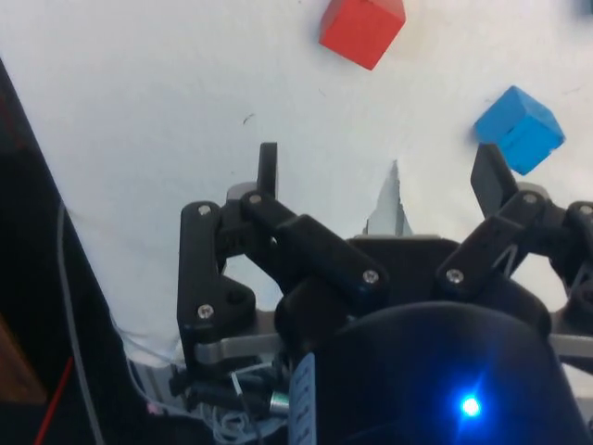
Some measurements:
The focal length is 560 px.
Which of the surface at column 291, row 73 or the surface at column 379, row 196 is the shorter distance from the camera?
The surface at column 291, row 73.
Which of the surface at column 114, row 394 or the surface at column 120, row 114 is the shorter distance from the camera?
The surface at column 120, row 114.
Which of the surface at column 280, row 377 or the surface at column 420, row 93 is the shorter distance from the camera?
The surface at column 420, row 93.
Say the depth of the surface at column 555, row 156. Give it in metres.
0.564 meters.
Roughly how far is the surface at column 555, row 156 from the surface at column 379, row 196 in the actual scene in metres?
0.177 meters.
